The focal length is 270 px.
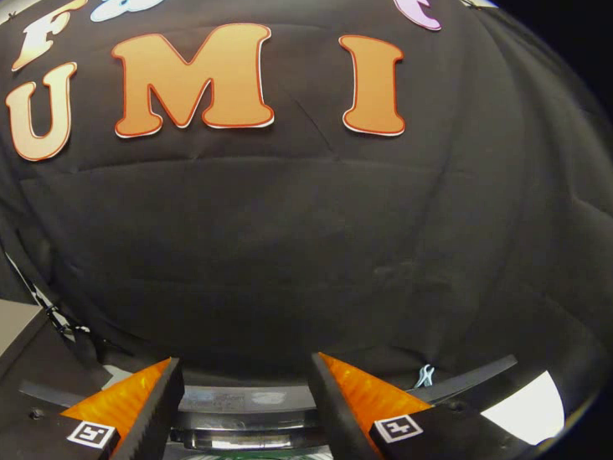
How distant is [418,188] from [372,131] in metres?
0.210

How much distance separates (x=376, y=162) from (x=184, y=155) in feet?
1.534

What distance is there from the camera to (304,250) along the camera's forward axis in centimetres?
72.7

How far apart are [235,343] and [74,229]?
0.717 m

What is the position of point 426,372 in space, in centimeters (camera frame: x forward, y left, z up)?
(101.1, -59.9, -70.3)

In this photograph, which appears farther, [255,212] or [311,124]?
[255,212]

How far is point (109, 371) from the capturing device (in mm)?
1000

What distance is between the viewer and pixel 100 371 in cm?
94.6

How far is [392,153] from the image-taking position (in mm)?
655

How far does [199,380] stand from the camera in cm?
93.1

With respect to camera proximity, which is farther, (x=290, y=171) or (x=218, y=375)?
(x=218, y=375)

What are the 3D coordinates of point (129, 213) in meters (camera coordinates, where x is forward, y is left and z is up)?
(0.627, 0.469, 0.064)

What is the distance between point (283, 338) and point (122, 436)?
2.887 ft

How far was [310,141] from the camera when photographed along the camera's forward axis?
2.037 ft

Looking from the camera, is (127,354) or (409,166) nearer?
(409,166)

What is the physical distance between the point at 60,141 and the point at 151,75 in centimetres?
34.4

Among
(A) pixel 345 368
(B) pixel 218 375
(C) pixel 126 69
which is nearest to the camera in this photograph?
(A) pixel 345 368

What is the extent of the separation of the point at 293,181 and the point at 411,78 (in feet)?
1.559

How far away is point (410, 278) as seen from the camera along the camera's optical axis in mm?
809

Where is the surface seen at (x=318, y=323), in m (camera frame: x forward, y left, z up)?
(0.843, -0.049, -0.340)

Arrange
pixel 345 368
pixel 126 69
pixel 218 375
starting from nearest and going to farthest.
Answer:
pixel 345 368 < pixel 126 69 < pixel 218 375

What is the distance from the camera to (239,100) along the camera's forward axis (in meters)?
0.559

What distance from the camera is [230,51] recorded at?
0.504 meters
